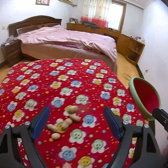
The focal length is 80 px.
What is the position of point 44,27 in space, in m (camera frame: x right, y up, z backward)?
(-1.080, 1.658, -1.656)

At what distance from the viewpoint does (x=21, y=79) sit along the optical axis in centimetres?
26.0

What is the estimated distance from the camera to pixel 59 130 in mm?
160

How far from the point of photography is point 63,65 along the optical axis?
0.375 metres

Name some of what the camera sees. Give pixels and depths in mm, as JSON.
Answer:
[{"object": "pink bed", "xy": [68, 41], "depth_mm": 951}, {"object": "red flower-patterned tabletop", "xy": [57, 82], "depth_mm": 278}]

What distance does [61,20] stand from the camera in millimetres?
2332

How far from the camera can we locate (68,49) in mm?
943

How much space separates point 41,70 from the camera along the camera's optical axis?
31.9 centimetres

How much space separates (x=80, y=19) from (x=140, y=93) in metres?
3.847

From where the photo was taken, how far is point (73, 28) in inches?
112.92

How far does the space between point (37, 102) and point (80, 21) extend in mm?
3878

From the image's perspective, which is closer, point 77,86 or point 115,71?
point 77,86

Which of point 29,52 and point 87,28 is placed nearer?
point 29,52

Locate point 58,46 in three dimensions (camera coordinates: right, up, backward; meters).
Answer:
(-0.343, 0.527, -0.975)

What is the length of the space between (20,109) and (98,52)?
35.98 inches

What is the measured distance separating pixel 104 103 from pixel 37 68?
329mm

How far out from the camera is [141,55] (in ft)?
5.916

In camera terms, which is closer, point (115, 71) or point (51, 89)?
point (51, 89)
